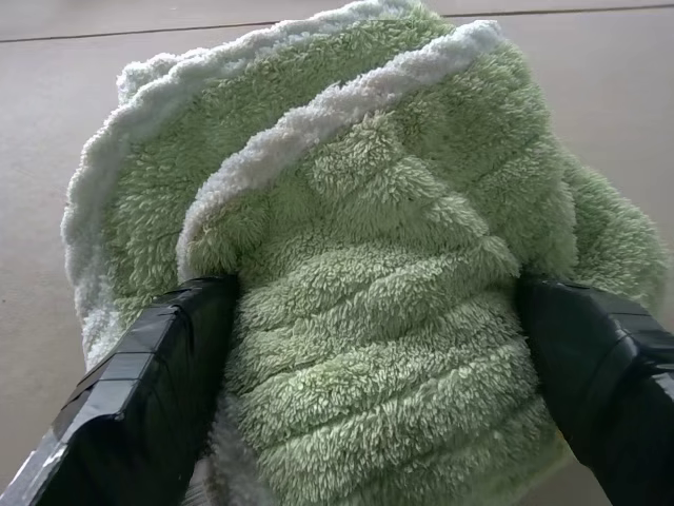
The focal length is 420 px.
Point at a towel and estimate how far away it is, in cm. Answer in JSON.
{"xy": [379, 265], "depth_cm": 8.4}
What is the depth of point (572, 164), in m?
0.104
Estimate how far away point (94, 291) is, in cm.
9.5
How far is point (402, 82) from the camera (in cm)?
9.0
